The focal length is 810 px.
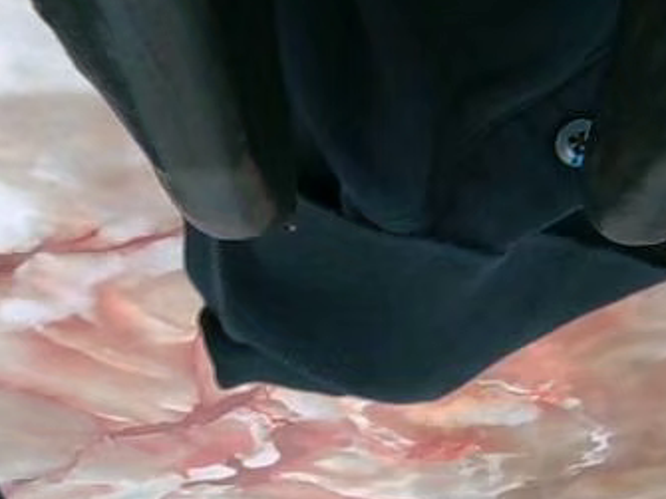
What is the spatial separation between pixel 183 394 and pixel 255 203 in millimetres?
281

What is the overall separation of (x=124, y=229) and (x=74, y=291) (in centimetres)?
3.9

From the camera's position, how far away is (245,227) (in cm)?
9.2

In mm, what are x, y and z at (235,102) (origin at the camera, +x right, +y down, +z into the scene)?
(-8, -13, 71)

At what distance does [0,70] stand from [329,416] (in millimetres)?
240

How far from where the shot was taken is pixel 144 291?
0.899 feet

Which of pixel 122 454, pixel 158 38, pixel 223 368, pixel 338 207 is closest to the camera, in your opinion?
pixel 158 38

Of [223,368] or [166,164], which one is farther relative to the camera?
[223,368]

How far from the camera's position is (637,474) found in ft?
1.691

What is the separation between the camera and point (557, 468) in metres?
0.486

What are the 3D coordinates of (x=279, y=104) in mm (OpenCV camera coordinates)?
(-5, -15, 86)

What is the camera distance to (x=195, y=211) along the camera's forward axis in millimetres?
88

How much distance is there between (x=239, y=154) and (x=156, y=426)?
327 millimetres

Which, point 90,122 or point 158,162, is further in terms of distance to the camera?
point 90,122

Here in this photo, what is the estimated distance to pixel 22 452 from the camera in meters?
0.385

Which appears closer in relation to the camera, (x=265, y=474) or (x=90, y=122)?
(x=90, y=122)

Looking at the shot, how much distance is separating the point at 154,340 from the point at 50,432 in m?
0.100

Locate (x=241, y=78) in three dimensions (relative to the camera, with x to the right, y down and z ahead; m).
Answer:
(-0.008, -0.015, 0.071)

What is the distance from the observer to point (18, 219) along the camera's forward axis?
242mm

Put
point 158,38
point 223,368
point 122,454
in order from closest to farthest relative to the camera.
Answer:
point 158,38
point 223,368
point 122,454

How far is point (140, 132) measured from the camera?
2.92 inches

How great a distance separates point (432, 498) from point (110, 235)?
0.330 m

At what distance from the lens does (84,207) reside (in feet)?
0.785
